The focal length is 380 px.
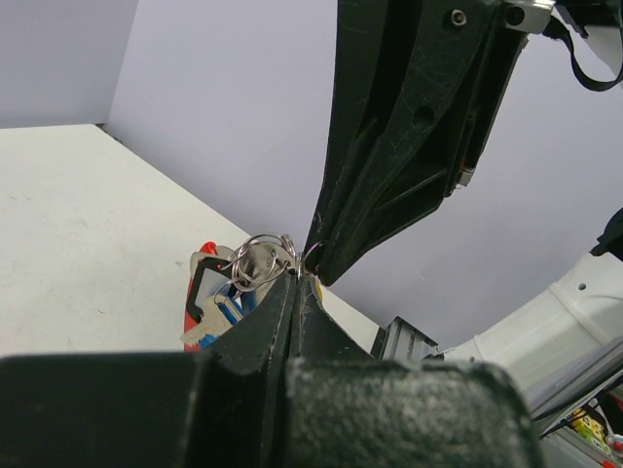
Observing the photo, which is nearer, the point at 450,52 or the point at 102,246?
the point at 450,52

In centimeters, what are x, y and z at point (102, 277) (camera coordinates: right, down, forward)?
(-26.2, 4.9, 48.2)

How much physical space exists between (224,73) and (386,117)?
2.075 feet

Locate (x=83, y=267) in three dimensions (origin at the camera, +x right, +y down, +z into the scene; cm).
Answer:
(-28.5, 3.7, 47.7)

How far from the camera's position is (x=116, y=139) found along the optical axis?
2.756 ft

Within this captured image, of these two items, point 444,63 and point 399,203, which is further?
point 399,203

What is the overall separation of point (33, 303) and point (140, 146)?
19.79 inches

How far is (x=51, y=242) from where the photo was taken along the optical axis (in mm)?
485

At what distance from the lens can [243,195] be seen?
2.548 ft

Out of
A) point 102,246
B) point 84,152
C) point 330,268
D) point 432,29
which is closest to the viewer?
point 432,29

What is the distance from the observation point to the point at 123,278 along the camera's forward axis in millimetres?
496

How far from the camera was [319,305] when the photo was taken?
0.356ft

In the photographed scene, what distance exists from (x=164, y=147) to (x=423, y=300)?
2.012ft

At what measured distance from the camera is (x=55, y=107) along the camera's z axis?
705 mm

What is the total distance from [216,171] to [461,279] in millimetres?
516

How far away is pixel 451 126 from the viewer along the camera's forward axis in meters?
0.162

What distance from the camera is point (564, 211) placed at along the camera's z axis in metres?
0.588

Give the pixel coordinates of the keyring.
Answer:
[264, 255]
